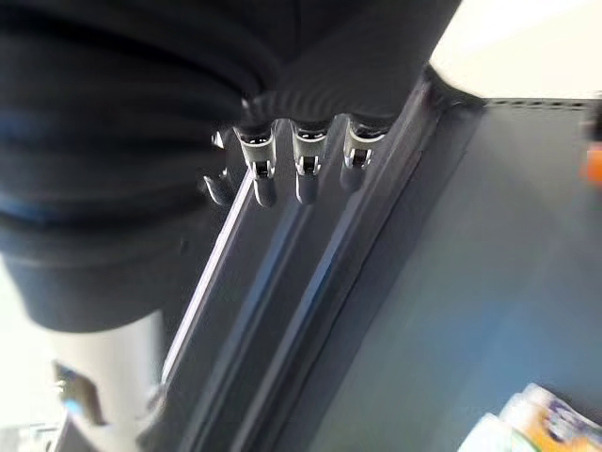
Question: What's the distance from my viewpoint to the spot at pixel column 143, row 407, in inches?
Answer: 4 inches

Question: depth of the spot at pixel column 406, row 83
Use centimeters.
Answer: 8 centimeters

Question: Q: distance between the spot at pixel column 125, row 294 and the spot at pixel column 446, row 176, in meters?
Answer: 0.60 meters

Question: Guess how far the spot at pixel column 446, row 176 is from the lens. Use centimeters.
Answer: 55 centimeters

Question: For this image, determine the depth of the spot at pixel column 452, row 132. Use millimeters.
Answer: 568 millimeters

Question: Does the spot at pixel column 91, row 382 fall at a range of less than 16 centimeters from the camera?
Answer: yes

